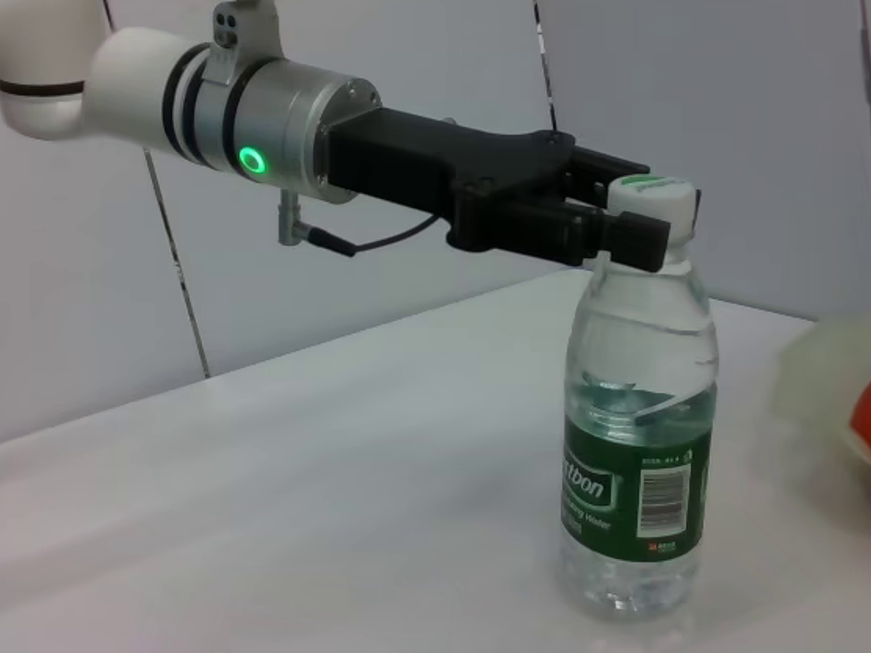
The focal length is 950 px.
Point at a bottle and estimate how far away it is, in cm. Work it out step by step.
Pixel: (641, 356)
Endpoints: (624, 615), (656, 178)
Apparent size = √((656 − 624)² + (615 − 178)²) = 438 px
Physical size ≈ 18.8 cm
Distance = focal length × physical size ÷ apparent size = 950 × 18.8 ÷ 438 = 40.8 cm
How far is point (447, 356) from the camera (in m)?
0.802
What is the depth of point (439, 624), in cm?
42.7
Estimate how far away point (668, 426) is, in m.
0.372
